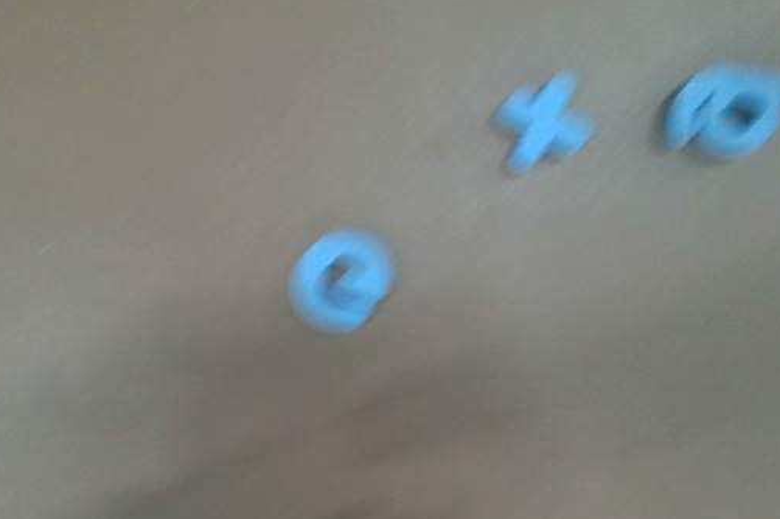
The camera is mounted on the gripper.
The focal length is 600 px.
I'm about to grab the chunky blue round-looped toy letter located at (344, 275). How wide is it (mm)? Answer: 31
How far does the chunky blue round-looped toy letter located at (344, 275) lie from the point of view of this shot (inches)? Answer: 8.5
